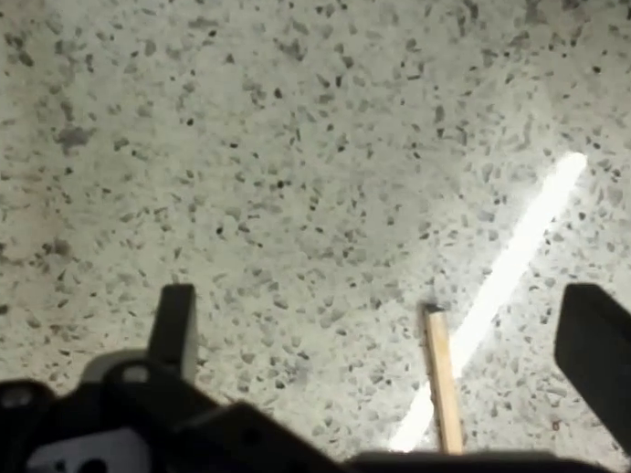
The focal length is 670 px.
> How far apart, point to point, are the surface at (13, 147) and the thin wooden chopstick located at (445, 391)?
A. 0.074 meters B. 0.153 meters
B
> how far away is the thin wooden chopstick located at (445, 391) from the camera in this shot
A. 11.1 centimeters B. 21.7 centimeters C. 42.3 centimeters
B
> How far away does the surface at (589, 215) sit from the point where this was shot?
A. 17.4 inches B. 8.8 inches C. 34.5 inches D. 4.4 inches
B
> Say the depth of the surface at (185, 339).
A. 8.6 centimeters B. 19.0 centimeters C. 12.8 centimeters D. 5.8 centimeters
C
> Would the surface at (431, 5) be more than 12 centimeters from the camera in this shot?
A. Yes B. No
A
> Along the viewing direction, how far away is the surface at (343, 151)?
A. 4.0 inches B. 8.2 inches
B
